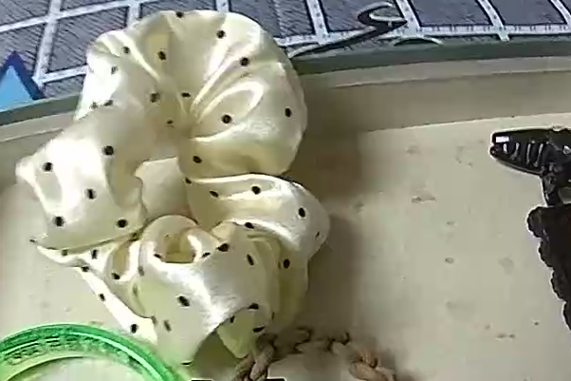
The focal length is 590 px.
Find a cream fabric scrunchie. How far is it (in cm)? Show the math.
Pixel: (205, 88)
Edge pixels: (45, 215), (287, 166)
Size in the image = √((287 - 45)² + (215 - 166)²) = 247 px
Real size ≈ 6.2 cm
Depth = focal length × real size / size in the image = 590 × 6.2 / 247 = 14.8 cm
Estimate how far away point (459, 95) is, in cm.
18.0
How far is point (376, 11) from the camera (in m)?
0.228
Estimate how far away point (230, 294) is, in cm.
11.3
